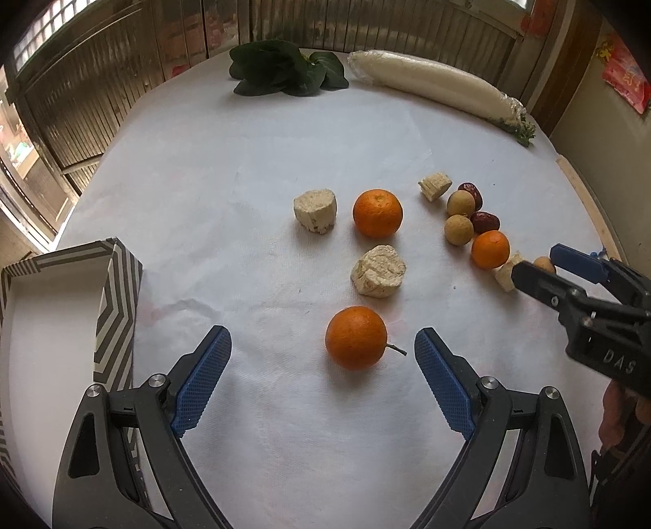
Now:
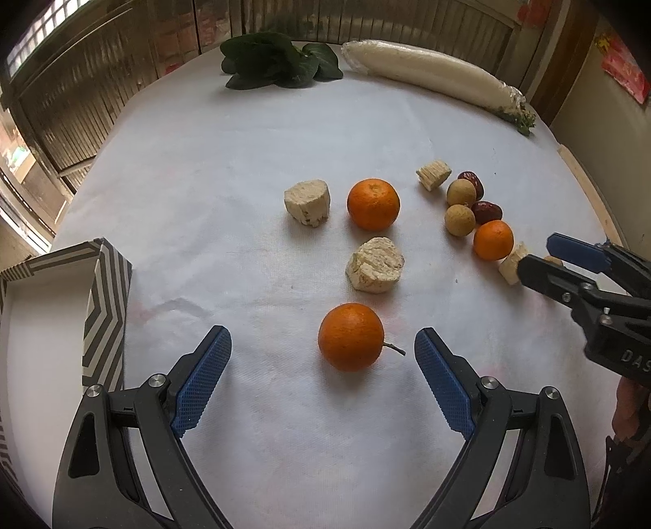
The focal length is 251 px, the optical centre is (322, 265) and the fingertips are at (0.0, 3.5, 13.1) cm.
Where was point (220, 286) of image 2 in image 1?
[228, 288]
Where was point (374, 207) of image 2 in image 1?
[379, 217]
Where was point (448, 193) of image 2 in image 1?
[449, 203]
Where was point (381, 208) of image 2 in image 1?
[385, 218]
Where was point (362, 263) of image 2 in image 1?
[367, 269]
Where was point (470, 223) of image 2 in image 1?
[469, 232]
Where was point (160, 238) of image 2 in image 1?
[168, 241]
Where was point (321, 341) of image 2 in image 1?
[328, 341]
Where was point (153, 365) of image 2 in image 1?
[162, 364]
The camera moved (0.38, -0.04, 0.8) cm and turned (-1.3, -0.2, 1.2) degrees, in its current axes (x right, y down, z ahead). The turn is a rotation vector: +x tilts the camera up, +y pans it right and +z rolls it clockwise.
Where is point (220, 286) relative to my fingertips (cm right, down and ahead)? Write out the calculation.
Same point in image 1: (228, 288)
Lens distortion: too large to triangulate
Depth by eye ≈ 13.8 cm
Right of the camera ≈ -6.0 cm
Down from the camera ≈ 1.2 cm
Offset = (right, down, depth) − fingertips = (-6.0, 1.2, 13.8) − (0.0, 3.5, 13.1) = (-6.0, -2.3, 0.7) cm
Between the fingers? no
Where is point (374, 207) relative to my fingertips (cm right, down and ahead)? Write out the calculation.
Same point in image 1: (379, 217)
Lens distortion: small
Without the rotation = (379, 217) rotated by (1.3, 0.2, -1.2) degrees = (379, 210)
Parallax in x = 379 − 374 = 5 px, too small to triangulate
Depth by eye ≈ 14.3 cm
Right of the camera ≈ 3.1 cm
Down from the camera ≈ -3.4 cm
Offset = (right, down, depth) − fingertips = (3.1, -3.4, 14.3) − (0.0, 3.5, 13.1) = (3.1, -6.9, 1.2) cm
Between the fingers? no
